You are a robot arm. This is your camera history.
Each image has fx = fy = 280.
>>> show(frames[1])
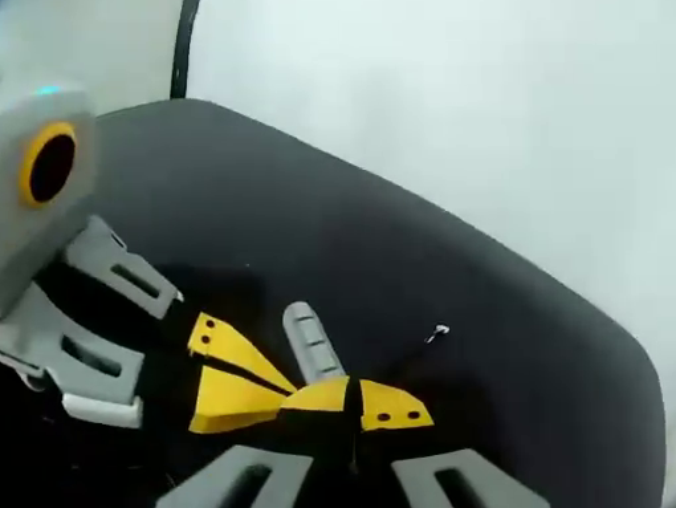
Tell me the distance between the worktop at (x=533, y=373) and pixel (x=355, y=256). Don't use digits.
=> one hundred sixty-four millimetres
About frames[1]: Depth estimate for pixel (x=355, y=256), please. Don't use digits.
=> two hundred nineteen millimetres
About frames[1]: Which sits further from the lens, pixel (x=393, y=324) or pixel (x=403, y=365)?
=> pixel (x=393, y=324)
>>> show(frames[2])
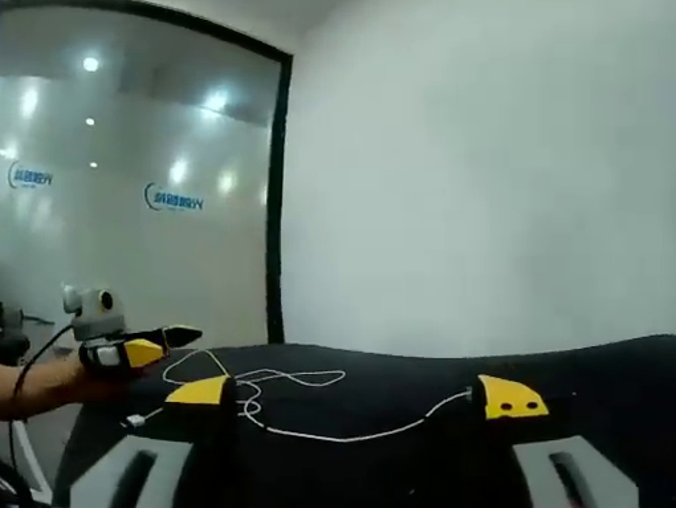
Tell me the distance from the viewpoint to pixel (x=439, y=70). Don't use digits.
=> six hundred fifty-five millimetres
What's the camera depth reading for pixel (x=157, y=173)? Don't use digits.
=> eight hundred sixty-three millimetres
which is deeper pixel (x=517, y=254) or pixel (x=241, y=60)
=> pixel (x=241, y=60)
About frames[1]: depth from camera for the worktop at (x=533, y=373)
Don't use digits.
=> one hundred fifty millimetres
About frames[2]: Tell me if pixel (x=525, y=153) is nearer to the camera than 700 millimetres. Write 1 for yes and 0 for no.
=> 1
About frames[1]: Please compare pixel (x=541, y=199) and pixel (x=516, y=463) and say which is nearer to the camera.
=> pixel (x=516, y=463)
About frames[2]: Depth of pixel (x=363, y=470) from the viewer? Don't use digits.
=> one hundred seventy-three millimetres
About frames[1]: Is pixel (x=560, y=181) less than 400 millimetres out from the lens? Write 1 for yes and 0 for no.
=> 1
